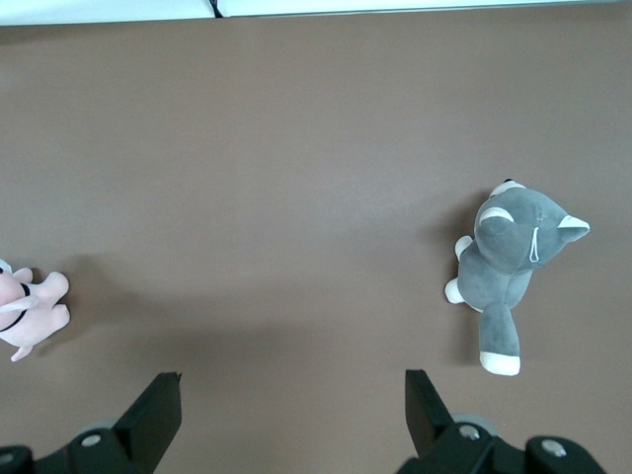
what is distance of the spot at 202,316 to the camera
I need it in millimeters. The spot at 202,316 sits about 636 mm away.
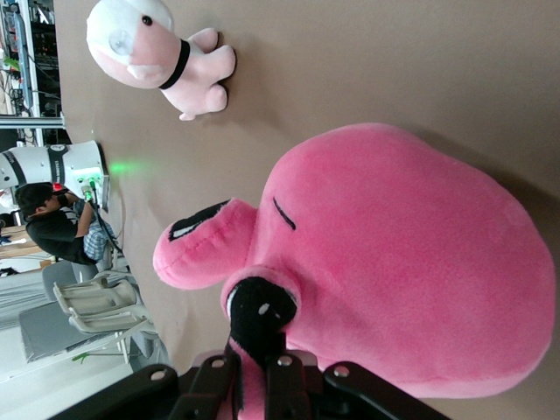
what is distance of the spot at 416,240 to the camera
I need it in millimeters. The spot at 416,240 sits about 161 mm away.
